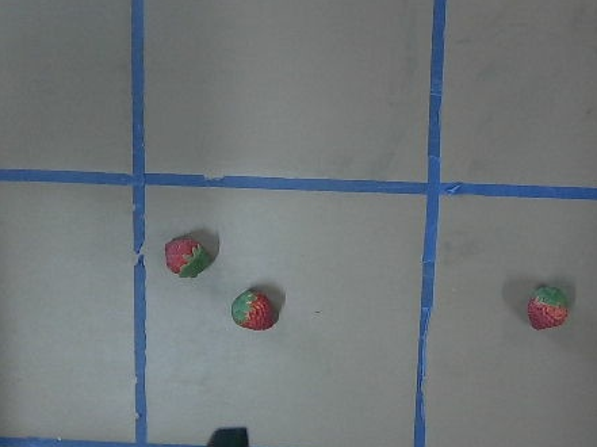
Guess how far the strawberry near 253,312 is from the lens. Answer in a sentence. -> The distance from the camera to the strawberry near 253,312 is 50.7 centimetres.
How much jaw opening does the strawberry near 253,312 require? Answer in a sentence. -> In reality, the strawberry near 253,312 is 3.2 centimetres wide.
